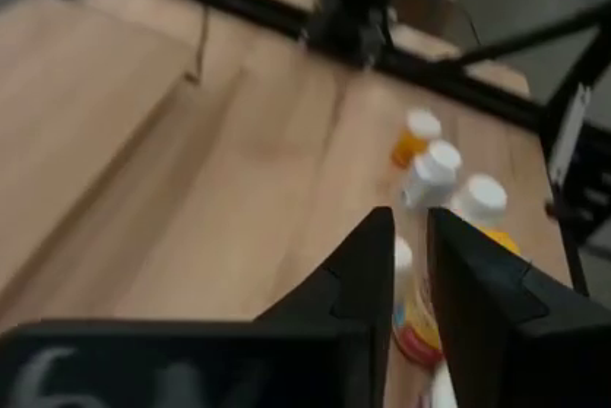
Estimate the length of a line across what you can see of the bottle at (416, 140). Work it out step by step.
True span ~ 7.7 cm
Edge pixels: (406, 167), (428, 112)
Apparent span = sqrt((428 - 406)**2 + (167 - 112)**2) = 59 px
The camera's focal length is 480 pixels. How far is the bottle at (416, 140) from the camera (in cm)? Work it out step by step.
Depth = focal length * true span / apparent span = 480 * 7.7 / 59 = 62.6 cm
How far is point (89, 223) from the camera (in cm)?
41.7
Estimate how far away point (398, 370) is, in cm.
42.3
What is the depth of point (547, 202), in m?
0.68
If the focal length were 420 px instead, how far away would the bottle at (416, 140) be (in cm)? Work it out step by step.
Depth = focal length * true span / apparent span = 420 * 7.7 / 59 = 54.8 cm
